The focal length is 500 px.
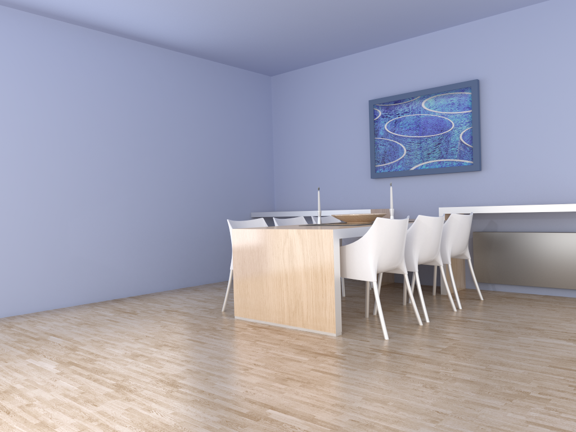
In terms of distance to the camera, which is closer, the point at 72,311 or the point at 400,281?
the point at 72,311

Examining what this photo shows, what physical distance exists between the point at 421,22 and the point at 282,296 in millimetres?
3172

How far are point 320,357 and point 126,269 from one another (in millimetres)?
2967

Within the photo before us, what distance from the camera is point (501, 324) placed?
11.6 feet

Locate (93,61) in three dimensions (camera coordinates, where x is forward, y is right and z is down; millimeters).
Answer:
(4930, -1926, -1526)

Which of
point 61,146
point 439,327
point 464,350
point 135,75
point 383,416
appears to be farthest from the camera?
point 135,75

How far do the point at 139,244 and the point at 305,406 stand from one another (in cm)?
357

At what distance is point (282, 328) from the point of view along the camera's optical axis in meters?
3.62

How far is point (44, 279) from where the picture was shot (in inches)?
179

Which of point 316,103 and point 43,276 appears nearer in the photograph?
point 43,276

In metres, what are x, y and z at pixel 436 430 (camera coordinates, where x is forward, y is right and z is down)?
(1.90, 0.57, 0.82)

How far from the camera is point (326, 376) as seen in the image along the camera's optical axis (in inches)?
100

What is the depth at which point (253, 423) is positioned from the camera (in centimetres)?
200

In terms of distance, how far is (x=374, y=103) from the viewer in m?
5.70

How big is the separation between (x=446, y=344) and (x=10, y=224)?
369cm

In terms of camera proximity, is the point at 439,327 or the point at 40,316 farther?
the point at 40,316

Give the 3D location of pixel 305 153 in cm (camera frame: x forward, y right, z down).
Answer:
(648, 23, -81)

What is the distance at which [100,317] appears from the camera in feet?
13.7

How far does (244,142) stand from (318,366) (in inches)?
166

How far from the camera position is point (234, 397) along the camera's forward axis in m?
2.30

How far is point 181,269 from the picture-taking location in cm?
569

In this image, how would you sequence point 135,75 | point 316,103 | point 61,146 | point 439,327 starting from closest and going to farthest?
point 439,327 < point 61,146 < point 135,75 < point 316,103

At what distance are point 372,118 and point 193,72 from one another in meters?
2.16
